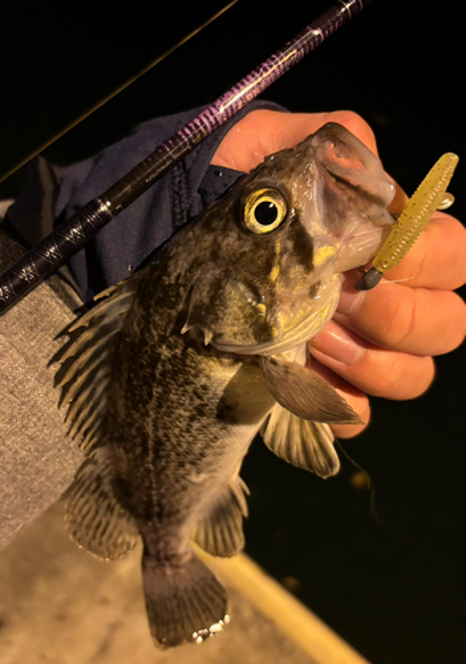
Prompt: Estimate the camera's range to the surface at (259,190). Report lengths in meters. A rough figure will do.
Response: 0.19 meters

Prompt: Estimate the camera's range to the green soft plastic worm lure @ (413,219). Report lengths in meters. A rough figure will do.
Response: 0.18 meters

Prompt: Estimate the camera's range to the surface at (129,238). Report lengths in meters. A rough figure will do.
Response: 0.24 meters

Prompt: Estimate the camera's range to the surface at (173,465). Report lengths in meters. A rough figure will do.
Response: 0.24 meters

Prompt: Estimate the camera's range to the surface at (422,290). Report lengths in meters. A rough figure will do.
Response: 0.23 meters

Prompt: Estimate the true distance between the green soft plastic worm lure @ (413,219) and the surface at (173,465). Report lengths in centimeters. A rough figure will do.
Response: 13 centimeters

